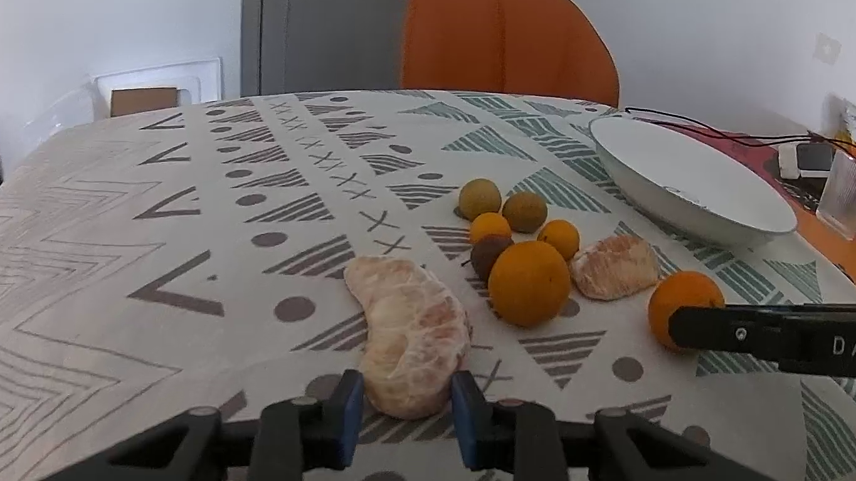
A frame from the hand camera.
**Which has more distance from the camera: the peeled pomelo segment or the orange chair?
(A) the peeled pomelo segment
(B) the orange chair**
(B)

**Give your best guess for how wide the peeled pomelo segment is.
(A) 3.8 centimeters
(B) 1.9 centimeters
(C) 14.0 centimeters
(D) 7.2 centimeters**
(A)

